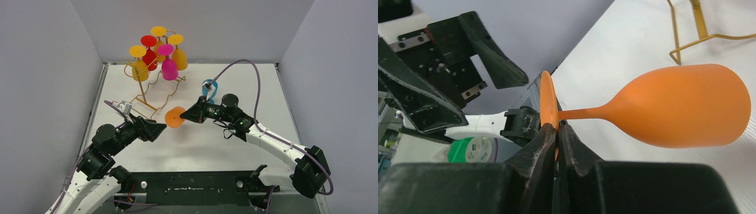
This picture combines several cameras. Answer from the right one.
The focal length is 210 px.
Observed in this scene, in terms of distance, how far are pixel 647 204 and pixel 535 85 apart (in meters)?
0.749

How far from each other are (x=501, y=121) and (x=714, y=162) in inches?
16.12

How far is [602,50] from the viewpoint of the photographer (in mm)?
570

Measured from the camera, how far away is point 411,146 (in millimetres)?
2229

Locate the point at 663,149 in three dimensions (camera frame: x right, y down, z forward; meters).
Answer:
(0.163, 0.072, 0.359)

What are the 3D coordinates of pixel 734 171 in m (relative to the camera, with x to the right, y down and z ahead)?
(0.222, 0.086, 0.282)

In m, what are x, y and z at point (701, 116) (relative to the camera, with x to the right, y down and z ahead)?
(0.099, 0.007, 0.155)

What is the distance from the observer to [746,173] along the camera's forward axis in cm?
27.4

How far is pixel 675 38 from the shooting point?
41.7cm

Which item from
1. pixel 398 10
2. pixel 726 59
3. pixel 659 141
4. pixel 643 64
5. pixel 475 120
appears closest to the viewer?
pixel 659 141

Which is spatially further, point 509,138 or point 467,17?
point 509,138

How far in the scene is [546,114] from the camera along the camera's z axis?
0.170 meters

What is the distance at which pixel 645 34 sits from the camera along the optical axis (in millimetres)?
478

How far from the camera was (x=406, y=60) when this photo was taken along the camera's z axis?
21.5cm

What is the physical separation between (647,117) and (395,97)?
233 millimetres

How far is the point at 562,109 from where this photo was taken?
1.968ft

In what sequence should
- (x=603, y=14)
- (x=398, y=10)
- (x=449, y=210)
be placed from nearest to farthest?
(x=449, y=210)
(x=398, y=10)
(x=603, y=14)

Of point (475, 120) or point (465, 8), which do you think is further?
point (465, 8)

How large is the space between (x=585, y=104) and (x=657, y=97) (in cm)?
38.1

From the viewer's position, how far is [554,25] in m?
0.660

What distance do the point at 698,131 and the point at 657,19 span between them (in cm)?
39.2

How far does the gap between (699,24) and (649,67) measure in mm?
119

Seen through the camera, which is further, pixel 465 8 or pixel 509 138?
pixel 465 8
